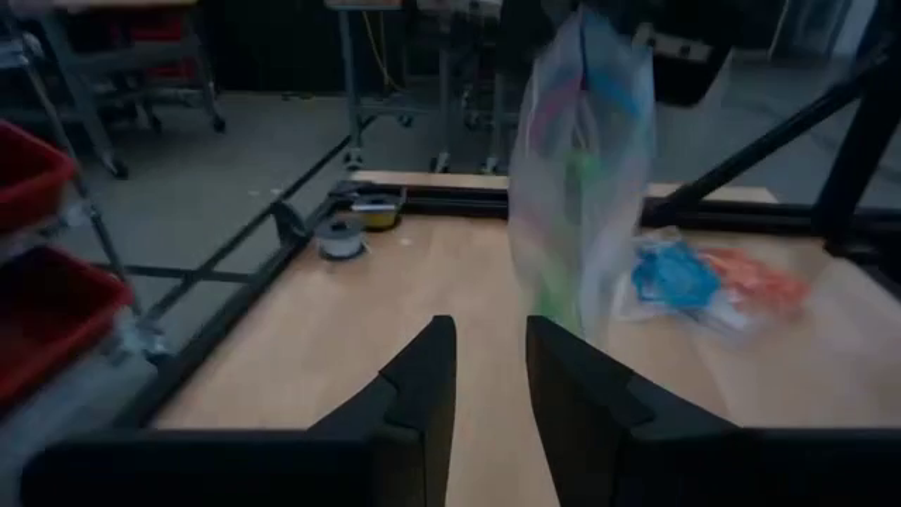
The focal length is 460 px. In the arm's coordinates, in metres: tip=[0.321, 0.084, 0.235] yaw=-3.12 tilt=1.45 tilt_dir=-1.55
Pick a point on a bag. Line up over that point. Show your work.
Bag: pixel (583, 152)
Where the gripper would land: below the picture
Error right in the picture: about 0.039 m
Error up in the picture: about 0.078 m
Picture right, in the arm's axes = (cos(yaw), sin(yaw)) = (cos(-3.12), sin(-3.12)) = (-1.000, -0.022)
Picture up, in the arm's axes = (-sin(yaw), cos(yaw)) = (0.022, -1.000)
Move = error right * picture right + error up * picture up = 0.039 * (-1.000, -0.022) + 0.078 * (0.022, -1.000) = (-0.037, -0.079) m
New position = tip + move = (0.321, 0.084) + (-0.037, -0.079) = (0.284, 0.005) m
Length of the move = sqrt((-0.037)^2 + (-0.079)^2) = 0.087 m
Lined up to begin with (within 0.02 m)? 0.087 >= 0.02, so no
